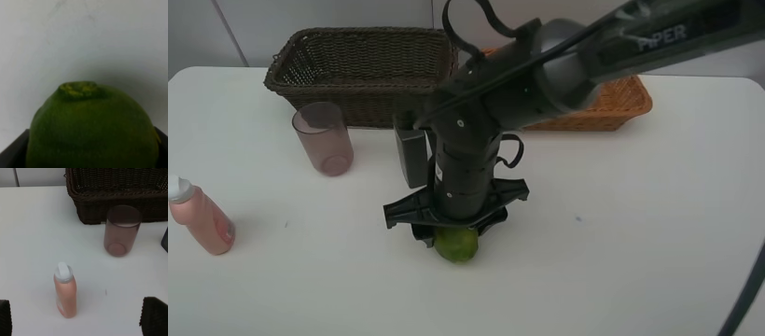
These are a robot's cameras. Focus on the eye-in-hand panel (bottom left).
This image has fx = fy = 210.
Prompt: Would the pink bottle at pixel (65, 294) remain out ahead of the end effector after it moves 30 centimetres forward? Answer yes or no.
Response: No

